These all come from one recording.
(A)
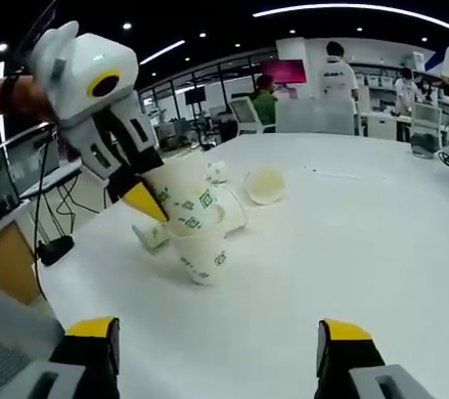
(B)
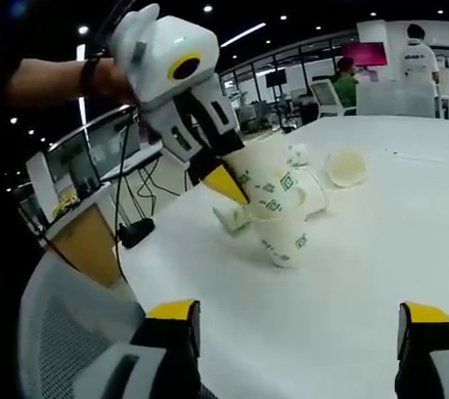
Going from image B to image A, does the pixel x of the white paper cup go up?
no

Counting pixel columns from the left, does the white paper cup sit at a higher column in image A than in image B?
no

